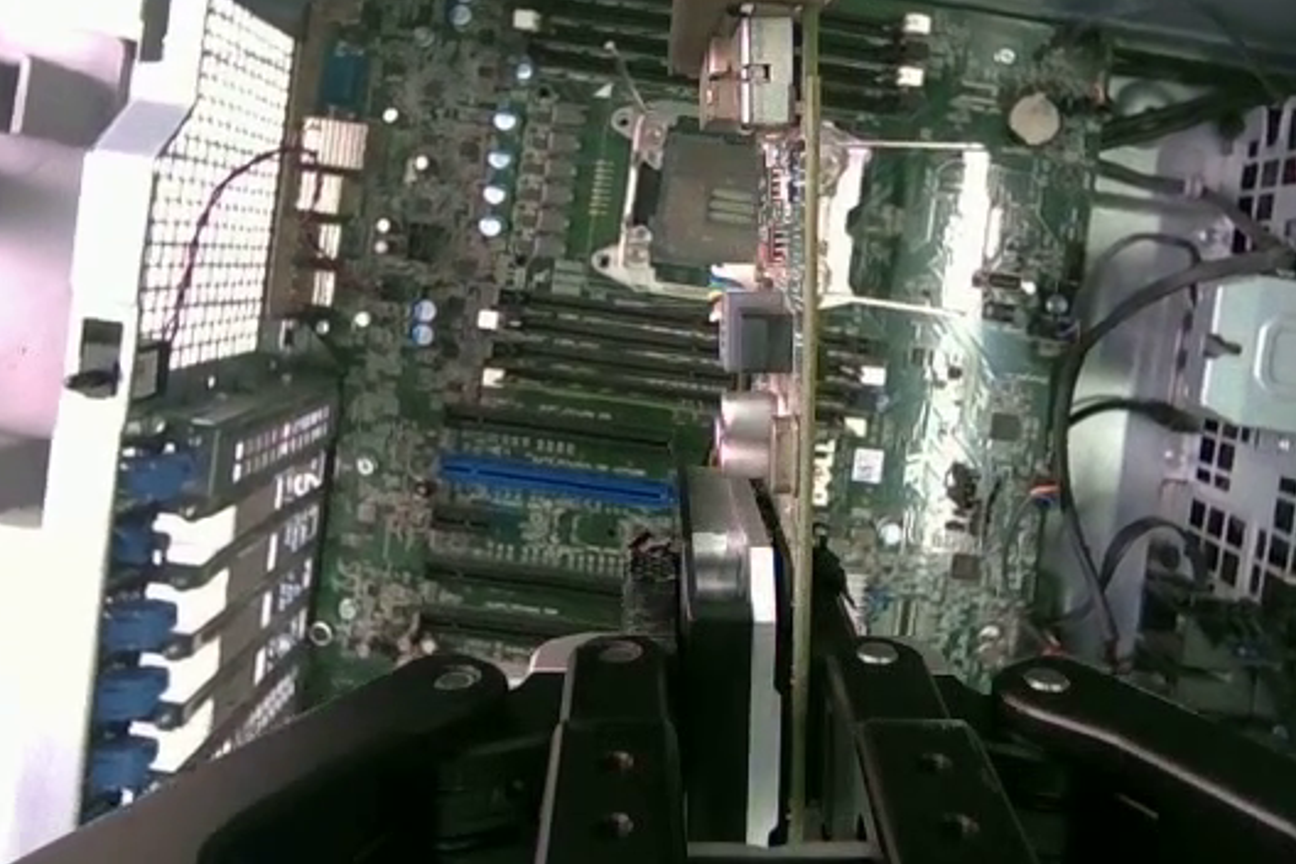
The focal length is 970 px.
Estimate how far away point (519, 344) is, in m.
0.375
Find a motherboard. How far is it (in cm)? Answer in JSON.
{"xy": [536, 234], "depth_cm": 37.9}
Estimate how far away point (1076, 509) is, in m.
0.396
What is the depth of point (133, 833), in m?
0.074
